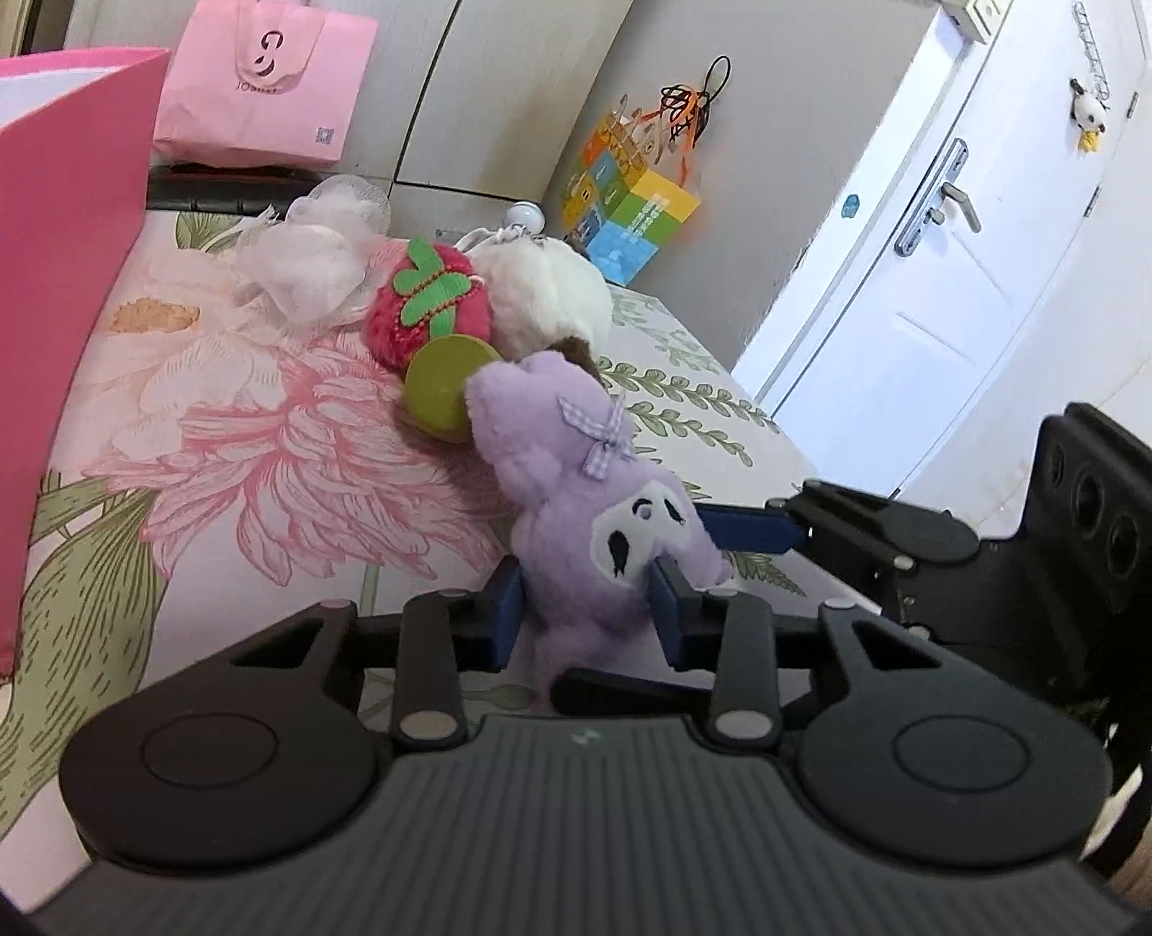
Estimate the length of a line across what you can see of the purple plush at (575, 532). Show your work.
Real span ≈ 8.8 cm
Edge pixels: (477, 372), (636, 631)
Span in pixels = sqrt((636 - 477)^2 + (631 - 372)^2) = 304 px
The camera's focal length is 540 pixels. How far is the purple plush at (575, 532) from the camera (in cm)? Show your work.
Distance from the camera = focal length * real span / span in pixels = 540 * 8.8 / 304 = 15.6 cm
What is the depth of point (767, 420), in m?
0.370
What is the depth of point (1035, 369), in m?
1.048
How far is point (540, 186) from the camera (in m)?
1.079
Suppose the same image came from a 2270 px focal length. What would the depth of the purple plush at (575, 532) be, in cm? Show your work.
Distance from the camera = focal length * real span / span in pixels = 2270 * 8.8 / 304 = 65.7 cm
